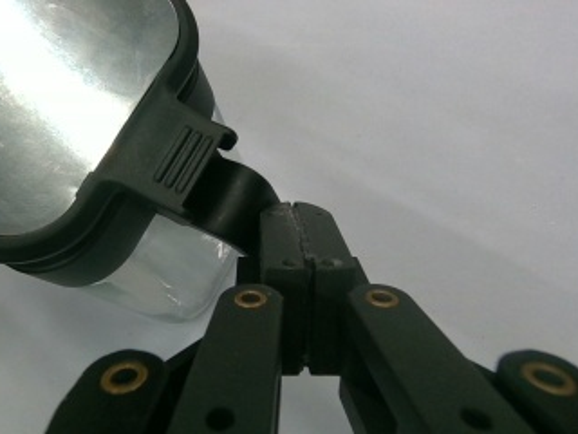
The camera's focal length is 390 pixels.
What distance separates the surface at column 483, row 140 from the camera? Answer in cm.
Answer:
16.8 centimeters or so.
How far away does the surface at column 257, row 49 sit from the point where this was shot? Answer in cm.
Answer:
Approximately 21.5 centimeters.
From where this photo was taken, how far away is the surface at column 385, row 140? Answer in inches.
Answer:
Close to 7.0 inches.
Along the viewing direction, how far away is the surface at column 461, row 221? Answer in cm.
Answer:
Somewhere near 15.6 centimeters.
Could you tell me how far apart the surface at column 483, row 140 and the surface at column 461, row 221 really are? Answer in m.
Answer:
Around 0.039 meters, point to point.
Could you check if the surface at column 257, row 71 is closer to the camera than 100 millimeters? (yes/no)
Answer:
No.
